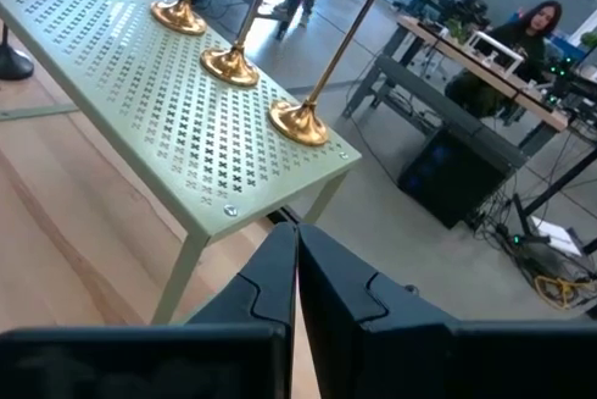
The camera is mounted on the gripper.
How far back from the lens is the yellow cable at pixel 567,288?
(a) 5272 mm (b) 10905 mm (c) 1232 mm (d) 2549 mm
d

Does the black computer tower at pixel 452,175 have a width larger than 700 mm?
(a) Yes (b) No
b

